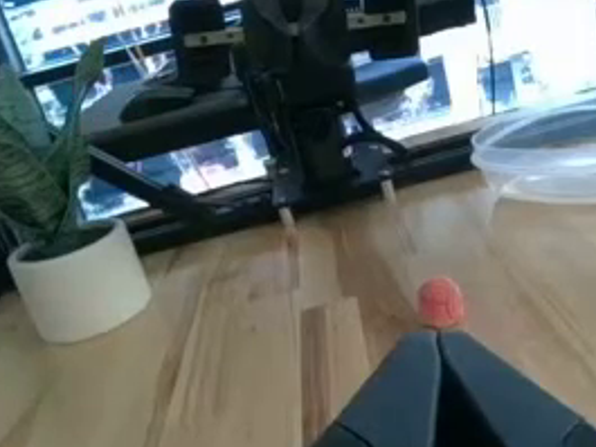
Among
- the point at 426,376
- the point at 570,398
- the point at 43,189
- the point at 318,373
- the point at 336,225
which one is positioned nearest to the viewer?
the point at 426,376

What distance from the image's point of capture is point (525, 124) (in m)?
0.761

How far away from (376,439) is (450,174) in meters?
0.744

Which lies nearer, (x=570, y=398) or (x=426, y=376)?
(x=426, y=376)

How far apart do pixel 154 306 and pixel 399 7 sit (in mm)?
336

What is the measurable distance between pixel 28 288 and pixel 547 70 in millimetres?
3142

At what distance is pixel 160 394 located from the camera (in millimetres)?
510

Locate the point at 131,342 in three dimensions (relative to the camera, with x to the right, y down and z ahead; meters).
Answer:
(-0.133, 0.097, 0.609)

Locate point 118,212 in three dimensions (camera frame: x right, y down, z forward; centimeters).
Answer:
(-20.4, -1.2, 86.7)

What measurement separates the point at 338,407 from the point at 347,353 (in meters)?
0.062

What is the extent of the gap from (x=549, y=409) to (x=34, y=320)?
0.654 m

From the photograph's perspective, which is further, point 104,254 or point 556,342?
point 104,254

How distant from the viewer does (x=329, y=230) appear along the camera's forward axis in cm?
73.3

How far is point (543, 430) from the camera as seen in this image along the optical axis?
7.1 centimetres

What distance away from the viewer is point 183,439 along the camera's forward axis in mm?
449

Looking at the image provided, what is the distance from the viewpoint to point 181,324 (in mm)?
616

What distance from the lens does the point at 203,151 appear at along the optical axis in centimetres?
121.4

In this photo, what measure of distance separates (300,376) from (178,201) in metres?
0.389

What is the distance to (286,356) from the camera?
51.1cm

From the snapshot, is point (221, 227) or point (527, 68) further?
point (527, 68)

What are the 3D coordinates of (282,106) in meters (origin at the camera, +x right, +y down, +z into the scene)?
(-0.013, -0.114, 0.723)

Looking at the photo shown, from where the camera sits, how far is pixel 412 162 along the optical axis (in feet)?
2.659

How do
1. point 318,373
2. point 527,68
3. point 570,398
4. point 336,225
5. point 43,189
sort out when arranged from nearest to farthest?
point 570,398
point 318,373
point 43,189
point 336,225
point 527,68
